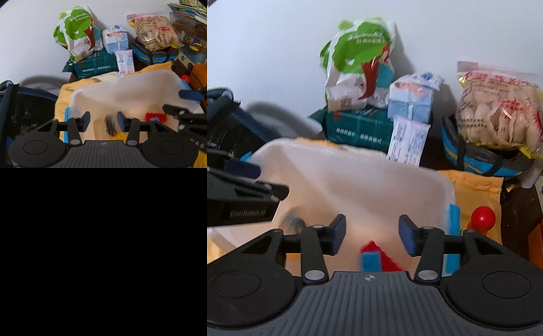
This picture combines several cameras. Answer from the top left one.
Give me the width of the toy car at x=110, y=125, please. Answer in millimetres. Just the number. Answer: 26
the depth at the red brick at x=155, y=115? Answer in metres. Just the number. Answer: 0.246
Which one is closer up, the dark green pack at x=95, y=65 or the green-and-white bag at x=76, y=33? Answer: green-and-white bag
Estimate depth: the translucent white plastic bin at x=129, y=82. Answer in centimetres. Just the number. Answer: 22.0
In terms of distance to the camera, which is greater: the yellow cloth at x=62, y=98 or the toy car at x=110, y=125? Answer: yellow cloth
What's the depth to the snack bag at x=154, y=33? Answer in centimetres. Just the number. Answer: 33.0
